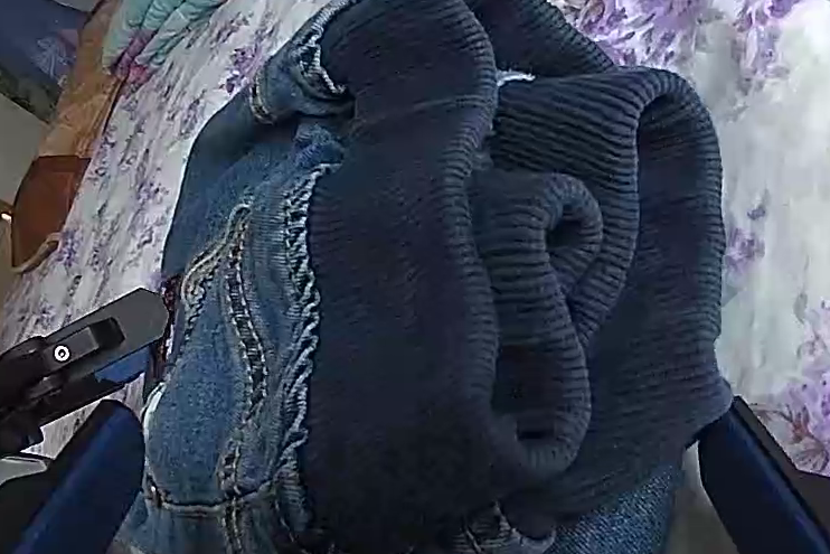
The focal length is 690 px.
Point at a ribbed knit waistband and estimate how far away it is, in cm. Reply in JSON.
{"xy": [529, 233], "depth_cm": 9.9}
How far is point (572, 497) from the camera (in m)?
0.102
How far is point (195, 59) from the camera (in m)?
0.689
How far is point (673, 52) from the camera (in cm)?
17.4
